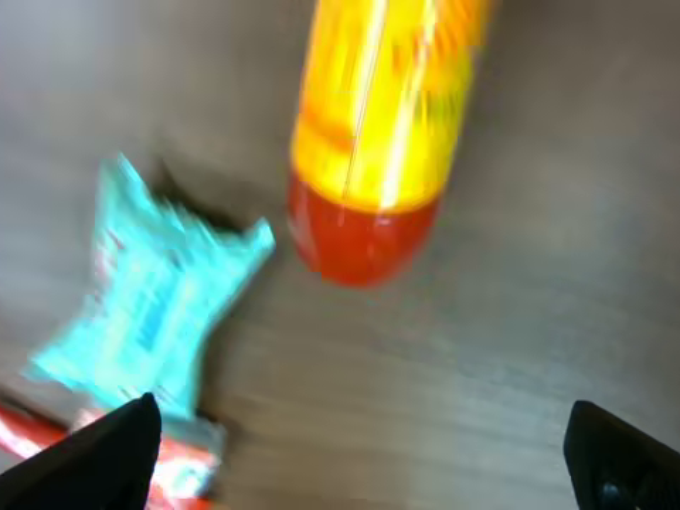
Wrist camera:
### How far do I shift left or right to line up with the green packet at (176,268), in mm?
79 mm left

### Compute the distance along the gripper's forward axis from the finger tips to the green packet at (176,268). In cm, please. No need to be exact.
about 10 cm

